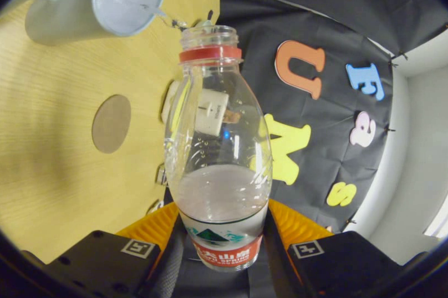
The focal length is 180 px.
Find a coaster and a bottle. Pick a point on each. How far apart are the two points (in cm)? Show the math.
Coaster: at (111, 123), depth ~ 25.0 cm
Bottle: at (219, 145), depth ~ 8.4 cm
Offset across the image ~ 18.0 cm
Depth offset = 25.0 - 8.4 = 16.6 cm
Total distance = sqrt(offset across the image**2 + depth offset**2) = sqrt(18.0**2 + 16.6**2) = 24.5 cm
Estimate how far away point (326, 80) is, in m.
0.887
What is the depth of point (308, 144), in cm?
87.4
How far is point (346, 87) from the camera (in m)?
0.916
